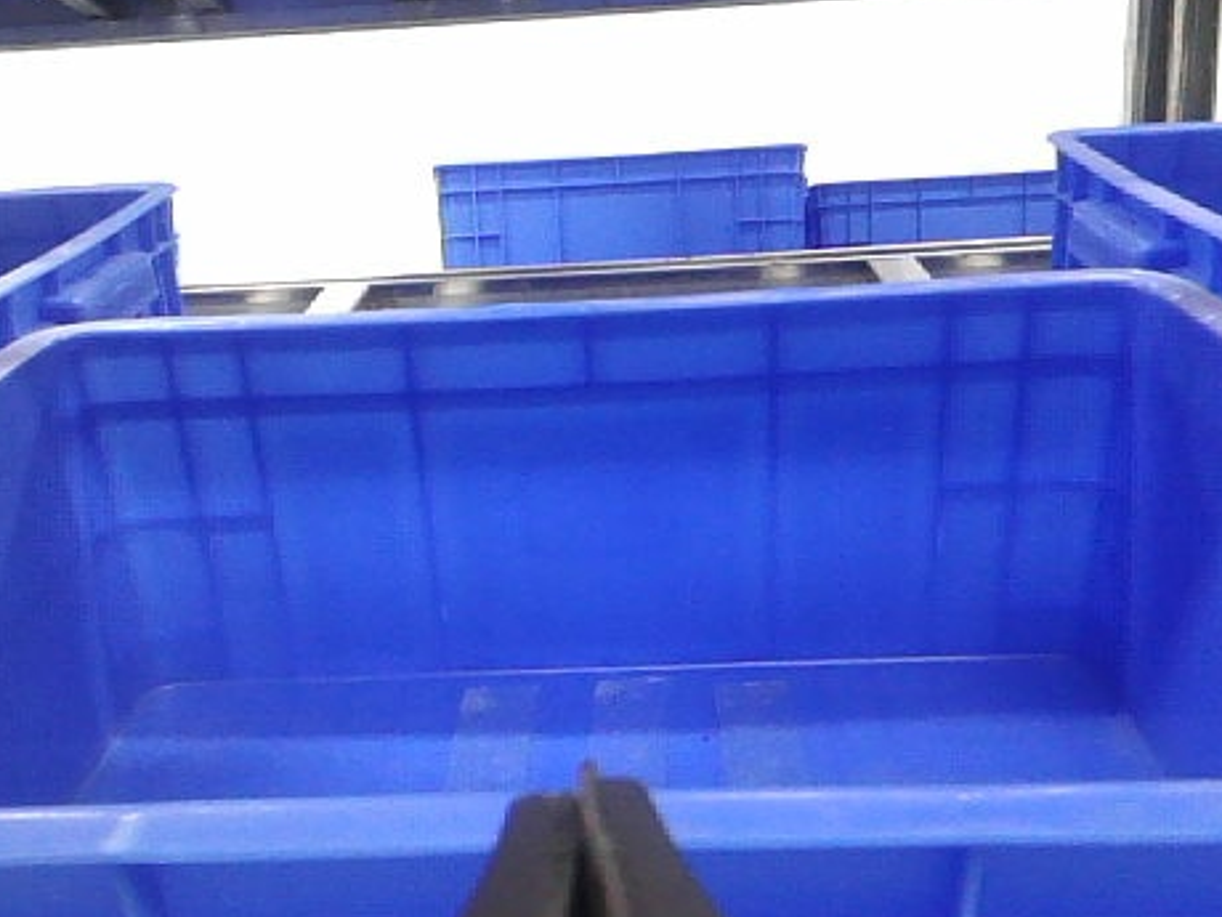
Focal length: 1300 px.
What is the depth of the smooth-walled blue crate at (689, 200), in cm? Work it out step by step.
True size ≈ 39.2 cm
Edge pixels: (441, 218), (802, 197)
Apparent size = √((802 − 441)² + (218 − 197)²) = 362 px
Depth = focal length × true size ÷ apparent size = 1300 × 39.2 ÷ 362 = 140.8 cm
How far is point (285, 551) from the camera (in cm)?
52.5
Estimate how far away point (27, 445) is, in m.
0.466
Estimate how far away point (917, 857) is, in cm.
20.7
